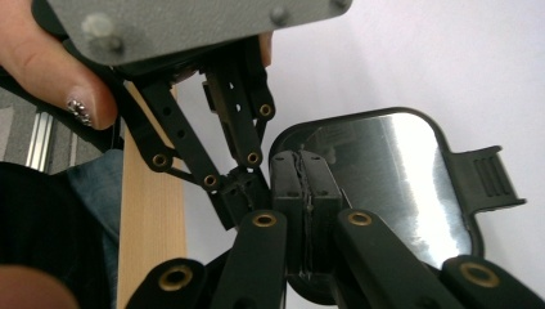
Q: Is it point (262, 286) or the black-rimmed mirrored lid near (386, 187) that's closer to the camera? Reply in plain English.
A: Point (262, 286) is the nearer one.
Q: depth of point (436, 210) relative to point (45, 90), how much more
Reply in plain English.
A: 0.042 metres, approximately.
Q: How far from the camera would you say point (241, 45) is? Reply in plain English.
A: The camera is 0.090 metres from point (241, 45).
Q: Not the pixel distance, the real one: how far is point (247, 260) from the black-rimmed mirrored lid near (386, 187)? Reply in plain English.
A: Best guess: 0.074 metres.
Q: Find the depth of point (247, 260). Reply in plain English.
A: It's about 0.070 metres away.
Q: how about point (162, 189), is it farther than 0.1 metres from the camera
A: yes
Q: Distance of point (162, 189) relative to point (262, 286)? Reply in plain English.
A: Around 0.200 metres, point to point.
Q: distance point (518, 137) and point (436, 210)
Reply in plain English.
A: Somewhere around 0.140 metres.
